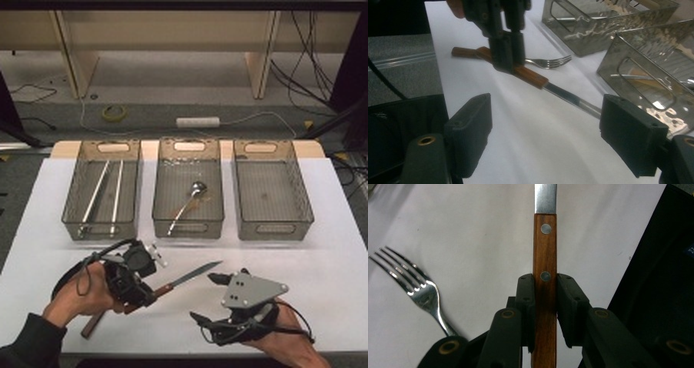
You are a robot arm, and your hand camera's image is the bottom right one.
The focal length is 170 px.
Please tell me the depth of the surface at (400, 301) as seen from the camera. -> Approximately 15.0 centimetres
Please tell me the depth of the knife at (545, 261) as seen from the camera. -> Approximately 8.4 centimetres
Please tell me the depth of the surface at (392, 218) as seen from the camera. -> Approximately 15.0 centimetres
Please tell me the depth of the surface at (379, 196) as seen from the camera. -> Approximately 14.8 centimetres
